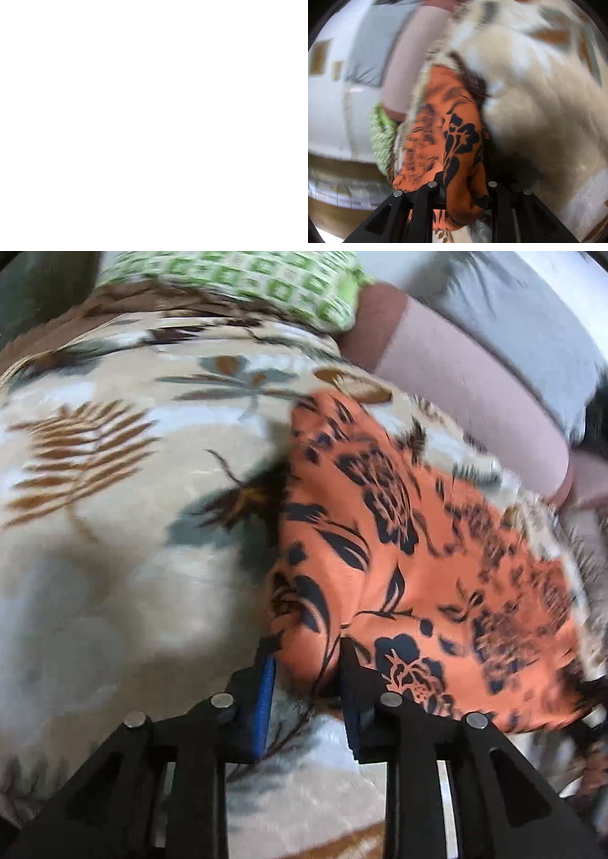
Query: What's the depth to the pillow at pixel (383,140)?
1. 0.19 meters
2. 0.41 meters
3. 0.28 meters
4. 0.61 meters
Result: 4. 0.61 meters
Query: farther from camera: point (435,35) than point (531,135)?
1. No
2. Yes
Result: 2. Yes
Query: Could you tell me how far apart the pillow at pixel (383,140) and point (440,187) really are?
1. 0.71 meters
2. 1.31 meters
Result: 1. 0.71 meters
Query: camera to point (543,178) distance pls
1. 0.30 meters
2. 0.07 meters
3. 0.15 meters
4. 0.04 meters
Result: 2. 0.07 meters
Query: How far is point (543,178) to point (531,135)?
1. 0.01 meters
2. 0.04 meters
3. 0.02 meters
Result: 2. 0.04 meters
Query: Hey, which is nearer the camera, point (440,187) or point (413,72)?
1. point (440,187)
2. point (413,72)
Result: 1. point (440,187)
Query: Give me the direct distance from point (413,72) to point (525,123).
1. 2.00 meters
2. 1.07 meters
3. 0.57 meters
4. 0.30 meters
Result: 3. 0.57 meters
